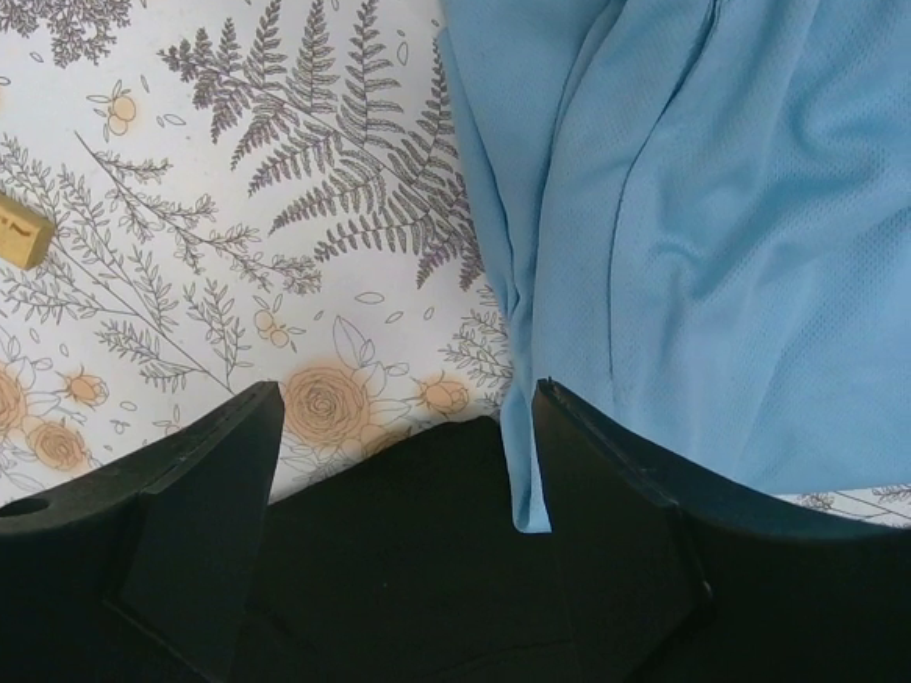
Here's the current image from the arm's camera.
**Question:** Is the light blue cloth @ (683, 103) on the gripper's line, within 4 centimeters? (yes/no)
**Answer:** No.

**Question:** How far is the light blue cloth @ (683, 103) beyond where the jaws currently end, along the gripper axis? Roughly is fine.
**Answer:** 0.10 meters.

